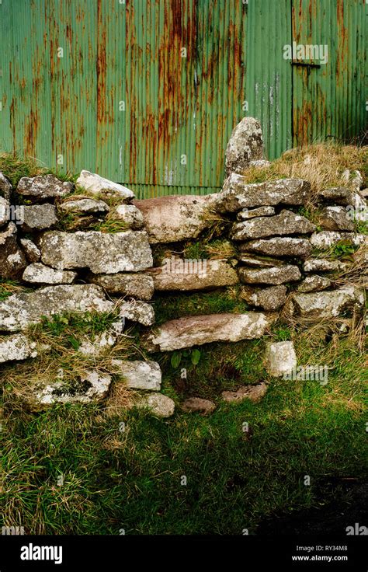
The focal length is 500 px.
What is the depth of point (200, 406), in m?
5.141
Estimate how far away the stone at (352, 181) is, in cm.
677.0
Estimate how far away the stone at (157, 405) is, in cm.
490.2
